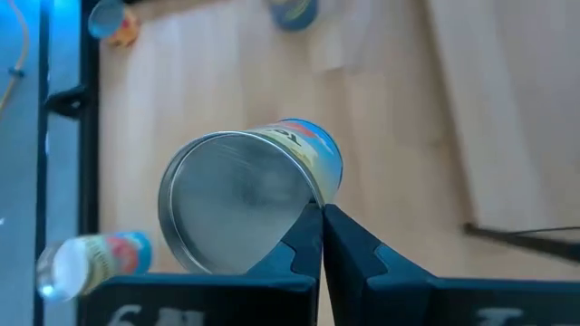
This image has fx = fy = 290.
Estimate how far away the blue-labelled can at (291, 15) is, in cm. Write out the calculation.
True size ≈ 6.0 cm
Edges: (272, 15), (316, 15)
Size in the image = 316 - 272 = 44 px
Distance = focal length × true size / size in the image = 290 × 6.0 / 44 = 39.5 cm
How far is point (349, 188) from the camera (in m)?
0.351
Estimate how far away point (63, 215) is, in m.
0.447
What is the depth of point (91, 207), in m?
0.430
